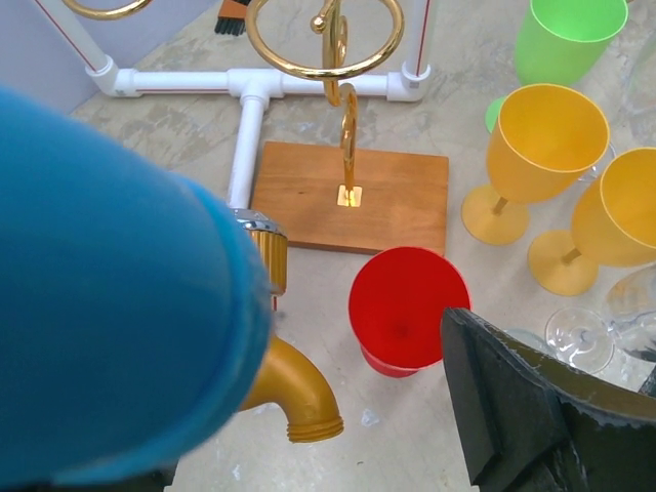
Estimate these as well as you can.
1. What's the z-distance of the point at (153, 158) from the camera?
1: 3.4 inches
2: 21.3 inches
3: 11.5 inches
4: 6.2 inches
2: 21.3 inches
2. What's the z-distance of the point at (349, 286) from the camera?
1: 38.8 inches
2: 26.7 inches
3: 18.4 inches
3: 18.4 inches
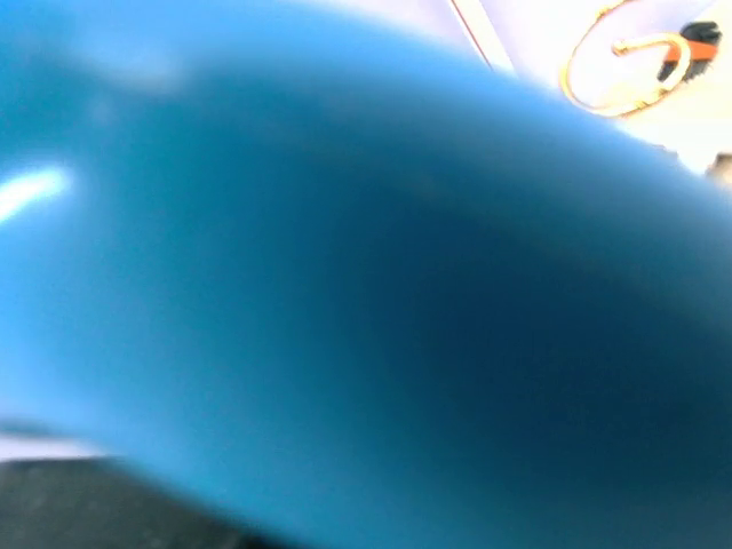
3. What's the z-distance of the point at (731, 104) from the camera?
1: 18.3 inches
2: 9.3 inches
1: 18.3 inches
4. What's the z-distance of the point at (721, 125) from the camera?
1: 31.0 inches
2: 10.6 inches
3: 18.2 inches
3: 18.2 inches
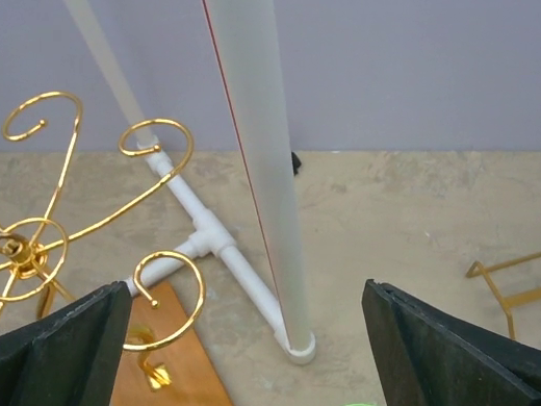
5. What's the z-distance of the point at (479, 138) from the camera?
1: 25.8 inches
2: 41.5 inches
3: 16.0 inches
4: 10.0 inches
1: 25.8 inches
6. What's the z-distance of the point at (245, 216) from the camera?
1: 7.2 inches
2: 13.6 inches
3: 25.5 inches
3: 25.5 inches
